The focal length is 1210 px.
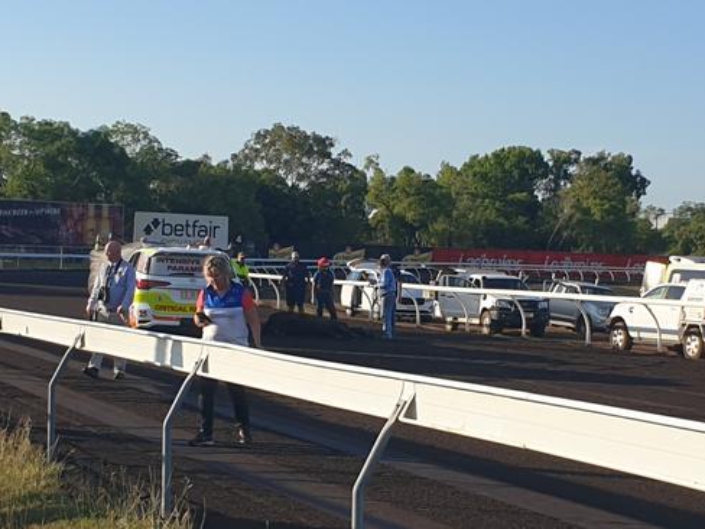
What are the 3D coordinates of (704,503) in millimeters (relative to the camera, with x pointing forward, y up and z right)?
(8889, -1773, 2608)

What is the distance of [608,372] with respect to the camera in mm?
18957

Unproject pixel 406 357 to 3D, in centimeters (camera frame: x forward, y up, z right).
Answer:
(2067, -160, 93)

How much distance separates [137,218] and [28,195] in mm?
41343

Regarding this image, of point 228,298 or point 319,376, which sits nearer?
point 319,376

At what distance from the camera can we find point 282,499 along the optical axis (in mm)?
8730

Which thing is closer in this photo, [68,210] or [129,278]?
[129,278]

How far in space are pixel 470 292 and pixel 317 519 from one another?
65.9 feet

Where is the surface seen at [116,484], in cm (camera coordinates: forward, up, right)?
(901, -164, -176)

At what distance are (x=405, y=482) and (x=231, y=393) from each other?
204cm

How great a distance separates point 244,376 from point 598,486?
3.24 m

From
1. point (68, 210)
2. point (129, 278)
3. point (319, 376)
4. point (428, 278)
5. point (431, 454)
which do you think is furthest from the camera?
point (68, 210)

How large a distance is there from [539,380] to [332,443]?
6.33m

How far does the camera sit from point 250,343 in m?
11.6

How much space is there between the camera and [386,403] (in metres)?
6.22

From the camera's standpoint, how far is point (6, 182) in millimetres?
79890

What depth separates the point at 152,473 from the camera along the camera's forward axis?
947 centimetres

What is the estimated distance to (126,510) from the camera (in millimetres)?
7477

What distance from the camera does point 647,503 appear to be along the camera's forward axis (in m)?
8.83

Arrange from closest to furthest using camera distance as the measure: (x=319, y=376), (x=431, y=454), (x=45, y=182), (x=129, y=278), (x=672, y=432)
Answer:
1. (x=672, y=432)
2. (x=319, y=376)
3. (x=431, y=454)
4. (x=129, y=278)
5. (x=45, y=182)

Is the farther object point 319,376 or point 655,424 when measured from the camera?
point 319,376

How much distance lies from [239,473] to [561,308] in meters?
21.4

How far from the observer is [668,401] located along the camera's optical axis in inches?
589
